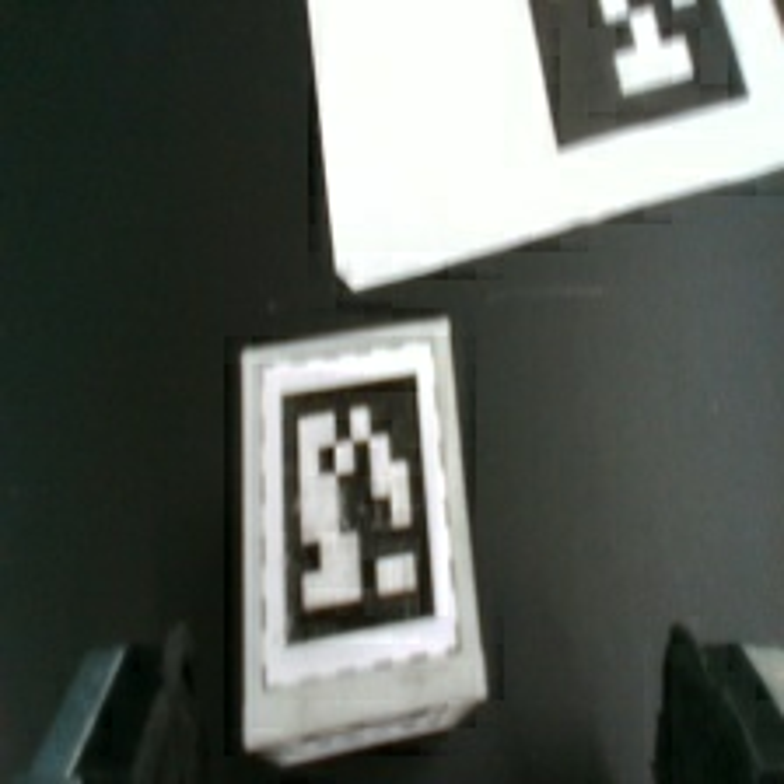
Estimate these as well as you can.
Operator: How wide does the hand have to open to take the tagged cube near (362, 628) in centimetres? Roughly is fine.
Robot: Approximately 3 centimetres.
Operator: How far does the camera sit from the tagged cube near (362, 628) in centimetres? Roughly is fine.
Robot: About 7 centimetres from the camera.
